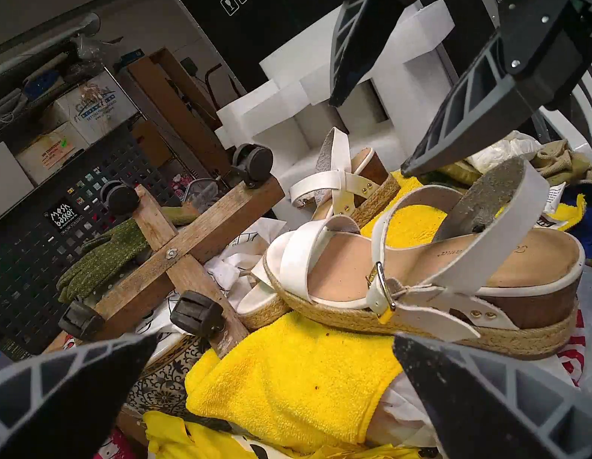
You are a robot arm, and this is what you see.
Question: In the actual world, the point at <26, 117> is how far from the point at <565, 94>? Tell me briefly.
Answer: The actual distance between the point at <26, 117> and the point at <565, 94> is close to 242.9cm.

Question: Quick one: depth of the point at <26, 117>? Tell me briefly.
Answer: From where the picture was taken, the point at <26, 117> is about 183.8cm away.

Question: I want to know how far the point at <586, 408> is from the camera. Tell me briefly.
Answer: The point at <586, 408> lies at roughly 6.0cm from the camera.

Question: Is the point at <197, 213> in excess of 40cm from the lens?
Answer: yes

